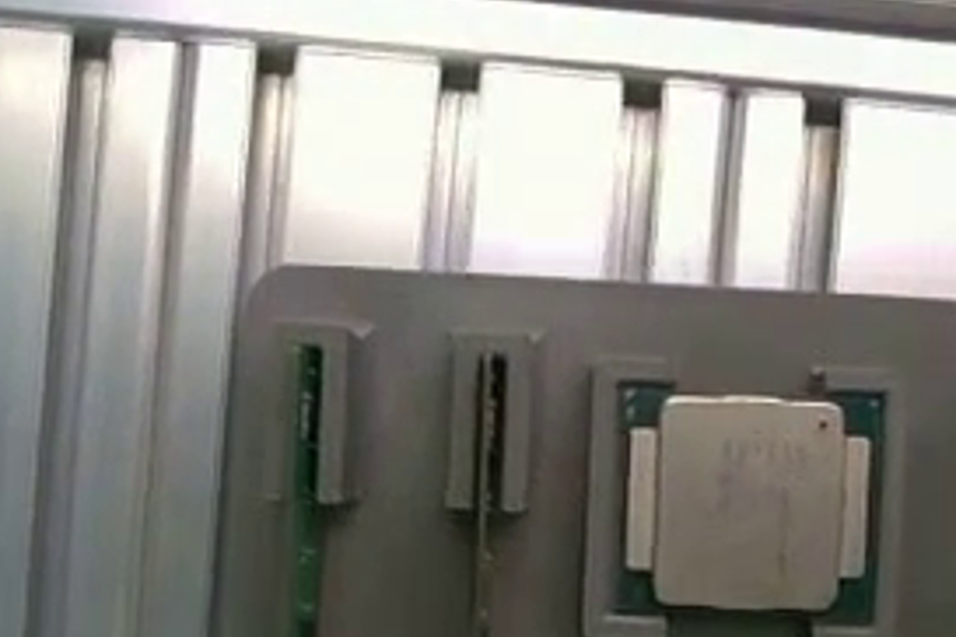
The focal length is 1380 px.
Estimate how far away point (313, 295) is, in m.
0.29
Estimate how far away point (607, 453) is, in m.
0.28
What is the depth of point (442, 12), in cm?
29.8
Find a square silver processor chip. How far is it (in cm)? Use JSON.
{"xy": [751, 470], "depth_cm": 28.0}
